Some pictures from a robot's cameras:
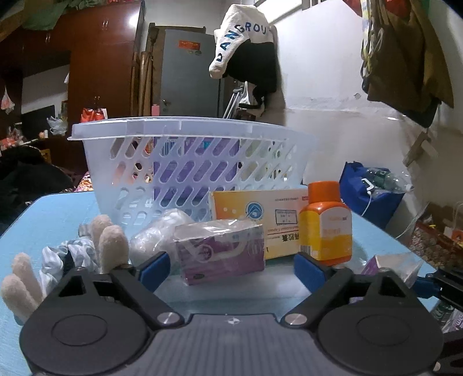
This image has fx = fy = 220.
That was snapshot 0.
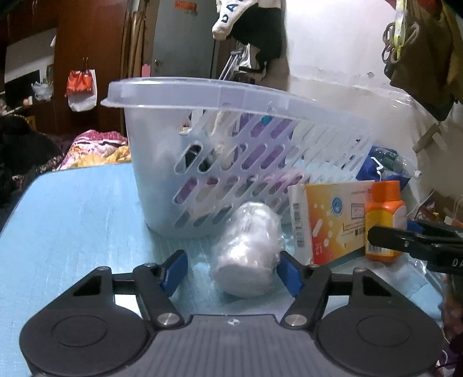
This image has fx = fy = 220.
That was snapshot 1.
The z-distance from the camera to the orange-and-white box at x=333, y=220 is 17.5 cm.
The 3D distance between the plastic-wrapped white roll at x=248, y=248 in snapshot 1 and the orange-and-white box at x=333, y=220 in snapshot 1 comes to 9.4 cm.
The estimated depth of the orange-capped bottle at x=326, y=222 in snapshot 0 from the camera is 17.6 cm.
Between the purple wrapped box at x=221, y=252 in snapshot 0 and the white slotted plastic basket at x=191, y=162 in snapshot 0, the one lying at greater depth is the white slotted plastic basket.
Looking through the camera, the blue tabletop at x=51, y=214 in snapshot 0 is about 24.9 cm away.
